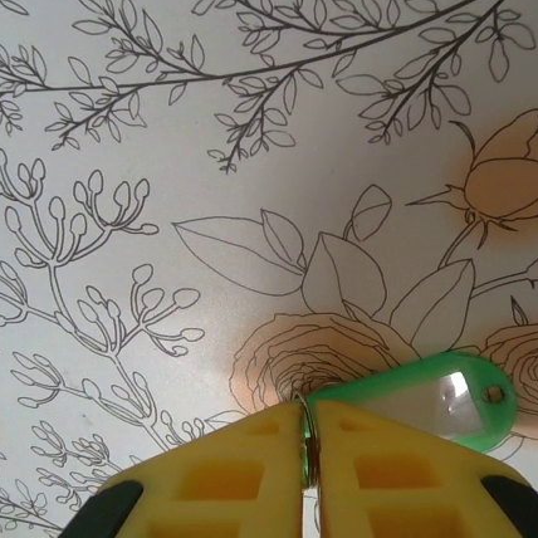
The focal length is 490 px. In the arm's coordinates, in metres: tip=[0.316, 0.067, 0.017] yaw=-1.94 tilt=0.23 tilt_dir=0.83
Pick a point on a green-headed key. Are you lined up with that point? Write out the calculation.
Green-headed key: at (438, 404)
Where the gripper would land: (316, 398)
Gap right in the picture ≈ 0.023 m
Gap up in the picture ≈ 0.004 m
Picture right, in the arm's axes = (cos(yaw), sin(yaw)) = (cos(-1.94), sin(-1.94)) = (-0.361, -0.933)
Picture up, in the arm's axes = (-sin(yaw), cos(yaw)) = (0.933, -0.361)
Move = gap right · picture right + gap up · picture up = 0.023 · (-0.361, -0.933) + 0.004 · (0.933, -0.361) = (-0.005, -0.023) m
Goal = tip + move = (0.316, 0.067) + (-0.005, -0.023) = (0.311, 0.044) m
Distance to move = √((-0.005)² + (-0.023)²) = 0.024 m
Lined up (within 0.02 m)? 0.024 ≥ 0.02, so no
